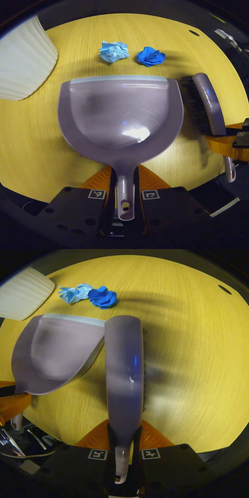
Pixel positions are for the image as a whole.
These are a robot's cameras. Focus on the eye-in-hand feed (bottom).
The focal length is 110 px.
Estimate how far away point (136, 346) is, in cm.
9.7
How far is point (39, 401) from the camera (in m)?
0.209
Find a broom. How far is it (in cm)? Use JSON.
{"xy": [123, 370], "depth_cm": 9.7}
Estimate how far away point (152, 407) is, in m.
0.159
